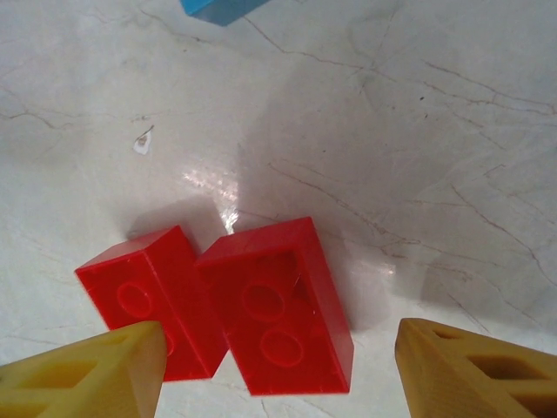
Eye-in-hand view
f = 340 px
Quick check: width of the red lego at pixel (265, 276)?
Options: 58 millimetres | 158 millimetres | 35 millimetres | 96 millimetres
35 millimetres

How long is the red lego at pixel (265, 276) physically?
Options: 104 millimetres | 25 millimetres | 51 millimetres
51 millimetres

